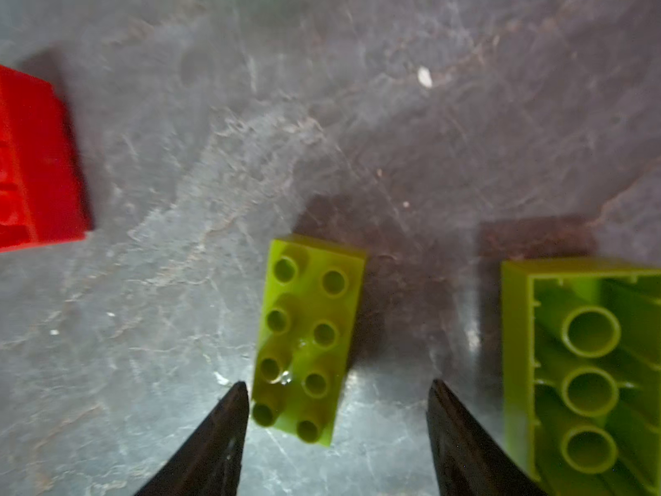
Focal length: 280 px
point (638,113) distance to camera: 3.2 in.
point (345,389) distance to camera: 4.5 in.
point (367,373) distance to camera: 4.4 in.
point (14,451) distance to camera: 6.4 in.
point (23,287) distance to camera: 5.7 in.
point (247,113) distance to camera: 4.2 in.
